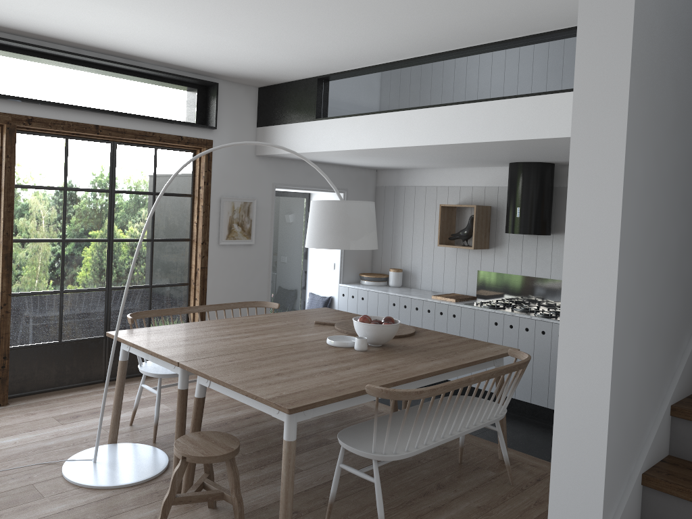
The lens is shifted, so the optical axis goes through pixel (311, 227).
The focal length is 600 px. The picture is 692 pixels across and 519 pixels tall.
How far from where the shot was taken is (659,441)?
2.20m

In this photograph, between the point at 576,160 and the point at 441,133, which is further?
the point at 441,133

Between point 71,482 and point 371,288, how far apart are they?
4.06 metres

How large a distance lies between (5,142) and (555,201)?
192 inches

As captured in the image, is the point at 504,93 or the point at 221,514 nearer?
the point at 221,514

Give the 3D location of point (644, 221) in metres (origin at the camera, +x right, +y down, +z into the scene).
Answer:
(1.12, -0.02, 2.02)

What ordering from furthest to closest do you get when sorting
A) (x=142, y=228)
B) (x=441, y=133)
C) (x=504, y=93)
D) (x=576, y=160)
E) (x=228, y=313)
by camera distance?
1. (x=228, y=313)
2. (x=142, y=228)
3. (x=441, y=133)
4. (x=504, y=93)
5. (x=576, y=160)

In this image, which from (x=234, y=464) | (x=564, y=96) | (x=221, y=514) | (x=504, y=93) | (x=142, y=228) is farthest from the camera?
(x=142, y=228)

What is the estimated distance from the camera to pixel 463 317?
5851mm

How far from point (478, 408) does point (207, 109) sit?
12.3ft

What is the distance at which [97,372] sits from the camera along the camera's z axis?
527 centimetres

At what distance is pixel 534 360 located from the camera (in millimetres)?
5310

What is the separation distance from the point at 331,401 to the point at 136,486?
1431 millimetres

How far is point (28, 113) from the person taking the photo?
15.2ft

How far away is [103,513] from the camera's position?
10.2 feet

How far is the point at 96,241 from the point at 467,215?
12.5 ft

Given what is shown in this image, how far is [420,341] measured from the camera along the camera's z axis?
4097 mm

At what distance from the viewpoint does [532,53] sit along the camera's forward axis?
4039mm

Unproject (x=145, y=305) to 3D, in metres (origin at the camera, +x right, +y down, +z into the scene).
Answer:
(-1.54, 0.72, 5.56)

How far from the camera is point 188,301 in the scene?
5860mm

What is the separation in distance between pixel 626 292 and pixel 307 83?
13.4 ft

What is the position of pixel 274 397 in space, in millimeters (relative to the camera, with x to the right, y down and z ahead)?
(-171, 785, 2752)
